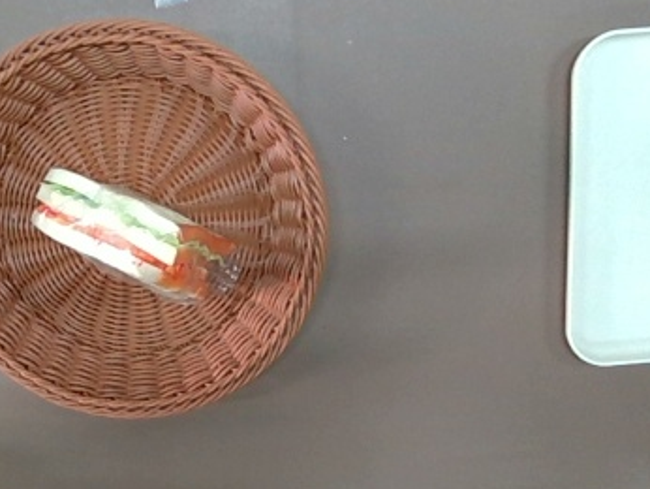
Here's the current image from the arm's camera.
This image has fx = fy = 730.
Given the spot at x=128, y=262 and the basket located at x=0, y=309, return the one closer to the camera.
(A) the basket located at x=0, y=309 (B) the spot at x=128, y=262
B
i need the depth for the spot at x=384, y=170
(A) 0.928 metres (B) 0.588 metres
B
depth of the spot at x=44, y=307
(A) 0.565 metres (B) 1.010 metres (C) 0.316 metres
A
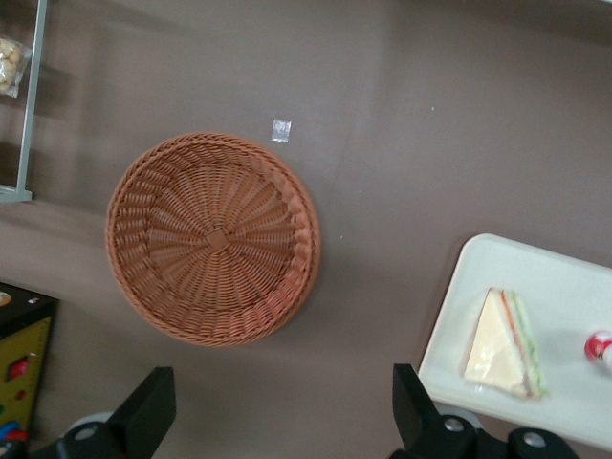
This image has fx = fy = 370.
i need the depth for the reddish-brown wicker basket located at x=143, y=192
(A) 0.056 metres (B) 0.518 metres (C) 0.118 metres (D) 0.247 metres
B
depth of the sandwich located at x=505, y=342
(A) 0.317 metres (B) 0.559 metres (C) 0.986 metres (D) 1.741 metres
B
